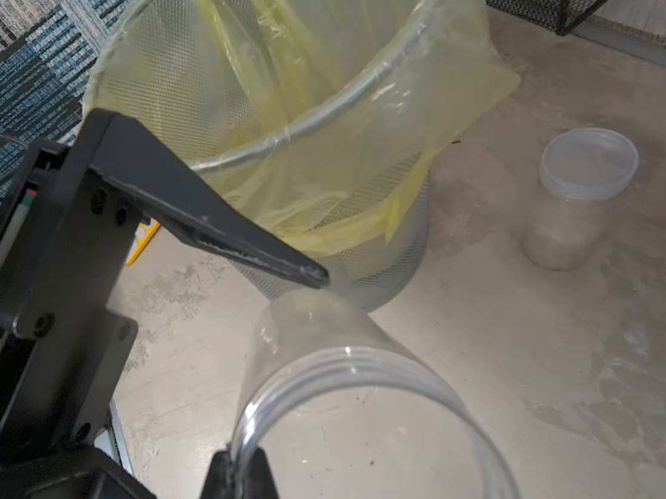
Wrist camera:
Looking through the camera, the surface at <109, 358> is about 15.1 cm away.
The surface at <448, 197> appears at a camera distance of 50.1 cm.
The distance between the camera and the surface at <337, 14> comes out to 38.0 cm.
